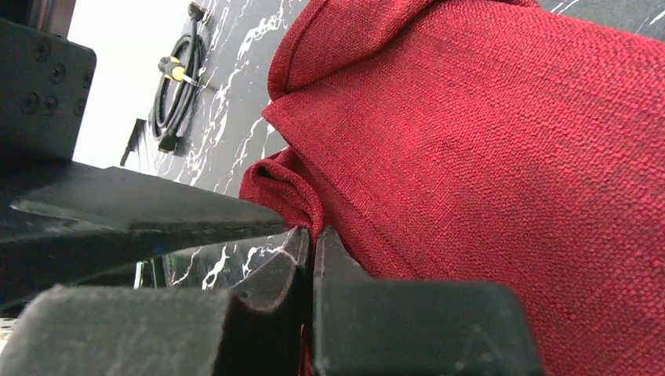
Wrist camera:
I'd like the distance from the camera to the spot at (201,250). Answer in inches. ~10.5 in
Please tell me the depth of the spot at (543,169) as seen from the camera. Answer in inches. ~3.5 in
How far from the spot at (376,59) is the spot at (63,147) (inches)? ~4.6 in
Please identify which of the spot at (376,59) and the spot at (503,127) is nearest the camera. the spot at (503,127)
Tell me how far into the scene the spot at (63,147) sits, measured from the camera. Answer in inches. ~4.4 in
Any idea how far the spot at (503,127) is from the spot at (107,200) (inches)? ~4.4 in
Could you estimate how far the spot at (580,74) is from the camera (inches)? ~3.4 in
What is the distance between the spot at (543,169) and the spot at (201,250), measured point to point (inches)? ~9.6 in
